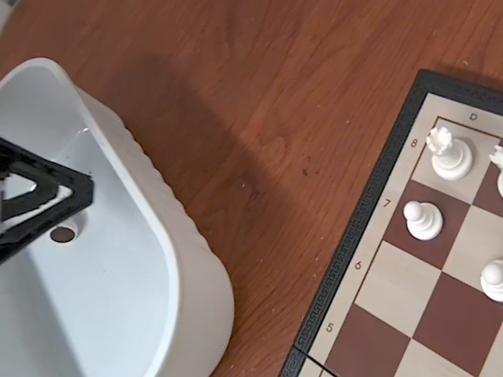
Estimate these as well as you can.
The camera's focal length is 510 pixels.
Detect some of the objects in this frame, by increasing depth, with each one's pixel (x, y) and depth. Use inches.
white chess piece: [424, 220], 8.8 in
white chess piece: [452, 157], 9.0 in

